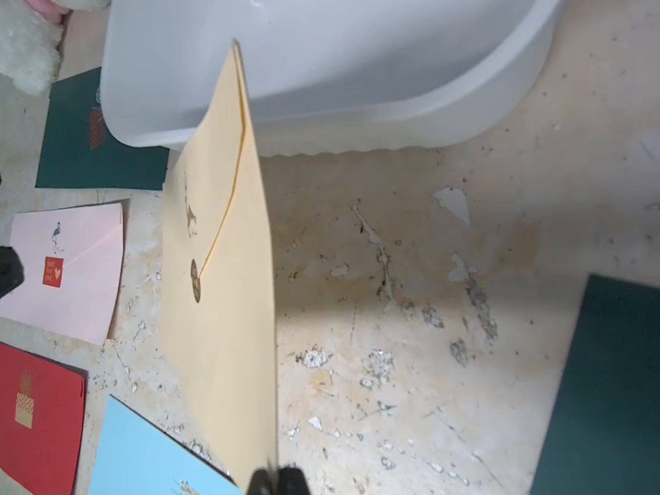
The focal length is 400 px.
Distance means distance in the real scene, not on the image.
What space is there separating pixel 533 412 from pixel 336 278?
99 millimetres

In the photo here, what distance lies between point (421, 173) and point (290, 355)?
0.112 m

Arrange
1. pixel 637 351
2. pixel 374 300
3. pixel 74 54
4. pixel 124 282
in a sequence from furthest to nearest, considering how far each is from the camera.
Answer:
pixel 74 54 > pixel 124 282 > pixel 374 300 > pixel 637 351

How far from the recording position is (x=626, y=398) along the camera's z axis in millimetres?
158

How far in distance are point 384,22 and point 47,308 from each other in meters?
0.368

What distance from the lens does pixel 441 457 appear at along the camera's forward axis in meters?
0.181

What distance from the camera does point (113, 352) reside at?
0.294 m

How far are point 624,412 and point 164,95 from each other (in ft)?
0.925

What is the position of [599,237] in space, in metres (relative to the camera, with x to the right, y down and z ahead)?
(0.098, -0.003, 0.169)

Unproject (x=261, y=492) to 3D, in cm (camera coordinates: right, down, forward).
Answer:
(-1.5, 5.0, 8.4)

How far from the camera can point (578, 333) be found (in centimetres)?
16.7

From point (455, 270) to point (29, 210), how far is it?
44.1 centimetres

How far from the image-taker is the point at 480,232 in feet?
0.613

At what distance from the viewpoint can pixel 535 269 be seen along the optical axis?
176mm

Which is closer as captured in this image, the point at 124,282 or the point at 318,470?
the point at 318,470

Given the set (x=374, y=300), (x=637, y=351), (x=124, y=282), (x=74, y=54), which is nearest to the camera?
(x=637, y=351)

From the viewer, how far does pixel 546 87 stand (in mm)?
184

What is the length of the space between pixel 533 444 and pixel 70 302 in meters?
0.356

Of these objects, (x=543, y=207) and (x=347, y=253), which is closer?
(x=543, y=207)

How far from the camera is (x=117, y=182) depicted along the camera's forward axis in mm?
319

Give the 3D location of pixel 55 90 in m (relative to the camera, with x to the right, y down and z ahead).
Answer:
(-0.299, -0.161, 0.396)

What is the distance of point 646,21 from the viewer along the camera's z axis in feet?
0.566
